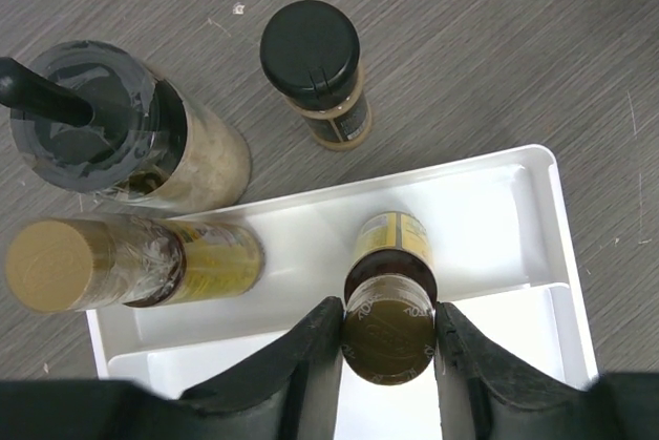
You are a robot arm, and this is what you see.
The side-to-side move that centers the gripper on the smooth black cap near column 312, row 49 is 1.2 inches to the left.
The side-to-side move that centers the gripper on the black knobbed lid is 4.4 inches to the left.
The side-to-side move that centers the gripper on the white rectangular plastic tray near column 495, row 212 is 2.6 inches to the right.
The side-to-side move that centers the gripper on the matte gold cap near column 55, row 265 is 3.9 inches to the left.
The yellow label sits 1.5 inches from the gripper's fingertips.
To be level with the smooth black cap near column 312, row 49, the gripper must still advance 3.9 inches.
